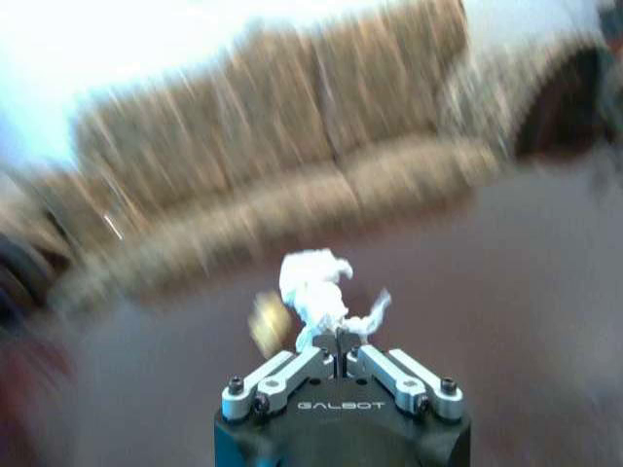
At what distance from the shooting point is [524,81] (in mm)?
1017

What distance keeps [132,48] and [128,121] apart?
0.43m

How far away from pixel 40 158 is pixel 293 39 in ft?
4.87

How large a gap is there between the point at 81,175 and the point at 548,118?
173.4cm

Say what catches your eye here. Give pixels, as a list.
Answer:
- white wrapper (313,293)

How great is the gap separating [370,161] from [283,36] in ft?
2.23

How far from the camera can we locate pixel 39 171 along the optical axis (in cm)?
114.8

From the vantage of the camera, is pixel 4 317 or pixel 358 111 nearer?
pixel 4 317

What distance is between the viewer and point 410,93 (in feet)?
5.00

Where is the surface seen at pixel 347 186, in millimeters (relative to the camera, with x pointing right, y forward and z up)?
(118, 1146, 142)

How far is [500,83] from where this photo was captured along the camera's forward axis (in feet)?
3.67

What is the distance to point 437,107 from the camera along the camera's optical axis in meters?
1.53

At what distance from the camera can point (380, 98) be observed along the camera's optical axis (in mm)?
1524

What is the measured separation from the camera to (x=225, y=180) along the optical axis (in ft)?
5.15

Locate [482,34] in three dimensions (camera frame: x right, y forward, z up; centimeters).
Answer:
(98.1, 183.4, 89.5)

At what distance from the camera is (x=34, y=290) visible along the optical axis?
1.09 meters

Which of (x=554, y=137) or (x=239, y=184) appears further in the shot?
(x=239, y=184)

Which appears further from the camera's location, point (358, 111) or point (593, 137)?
point (358, 111)
